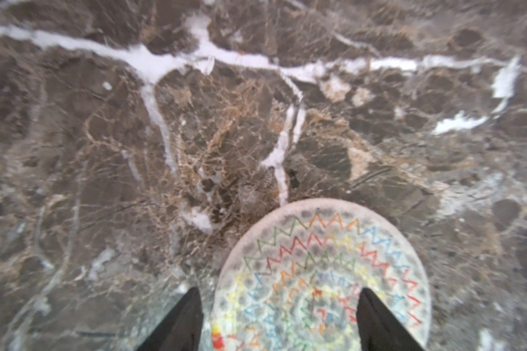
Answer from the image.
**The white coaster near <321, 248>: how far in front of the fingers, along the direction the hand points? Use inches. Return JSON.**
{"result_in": 0.8}

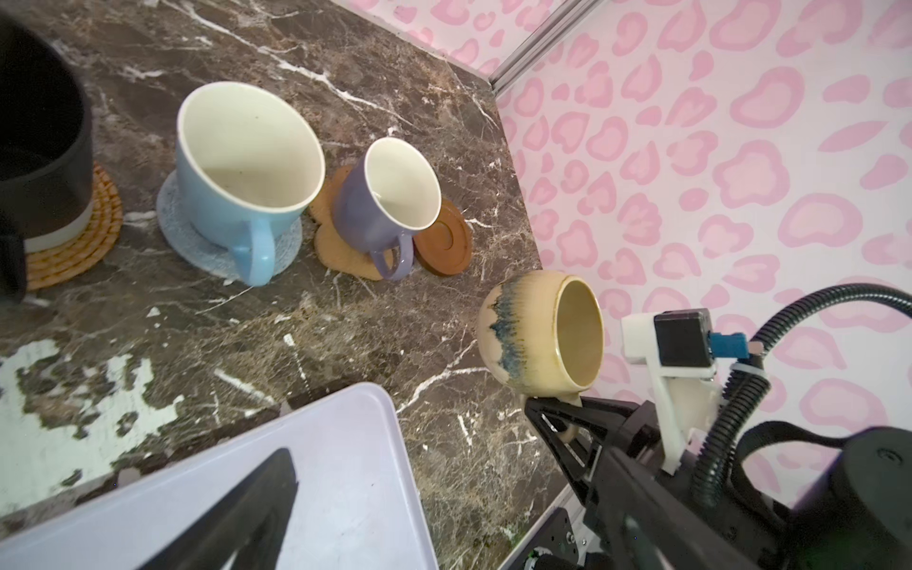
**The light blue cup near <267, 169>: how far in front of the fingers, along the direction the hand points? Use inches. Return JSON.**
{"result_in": 8.7}

